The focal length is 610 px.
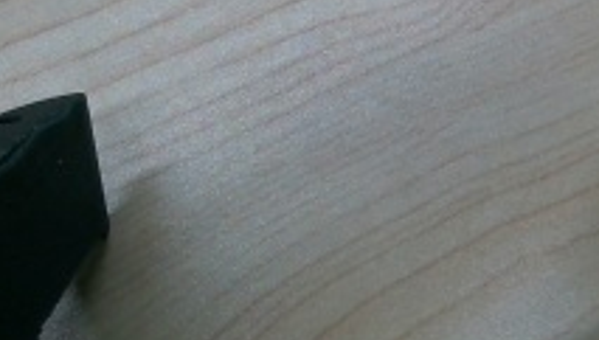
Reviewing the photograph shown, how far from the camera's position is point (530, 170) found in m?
0.094

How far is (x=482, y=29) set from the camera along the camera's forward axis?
0.338 ft

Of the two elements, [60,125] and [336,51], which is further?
[336,51]

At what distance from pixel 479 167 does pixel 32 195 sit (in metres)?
0.063

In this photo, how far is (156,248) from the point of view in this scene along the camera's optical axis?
9.5 centimetres

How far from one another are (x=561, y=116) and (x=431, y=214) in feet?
0.091

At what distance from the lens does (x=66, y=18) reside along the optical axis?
110 millimetres

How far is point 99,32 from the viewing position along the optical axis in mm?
108

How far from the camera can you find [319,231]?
9.4cm

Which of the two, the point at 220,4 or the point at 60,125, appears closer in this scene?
the point at 60,125

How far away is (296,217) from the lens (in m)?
0.095

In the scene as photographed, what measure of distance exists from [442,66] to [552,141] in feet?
0.072

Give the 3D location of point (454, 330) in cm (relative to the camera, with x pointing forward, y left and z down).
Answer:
(8.8, -2.2, 2.3)

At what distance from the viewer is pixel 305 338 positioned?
0.089 m

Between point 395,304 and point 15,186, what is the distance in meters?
0.052

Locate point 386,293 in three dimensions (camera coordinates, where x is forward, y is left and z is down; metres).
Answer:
(0.090, -0.013, 0.018)

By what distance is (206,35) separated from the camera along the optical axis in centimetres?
10.7

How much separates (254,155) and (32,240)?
0.037m

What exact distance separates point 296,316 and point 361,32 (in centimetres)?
4.9

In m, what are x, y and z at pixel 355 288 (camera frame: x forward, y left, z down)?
(0.091, -0.009, 0.017)
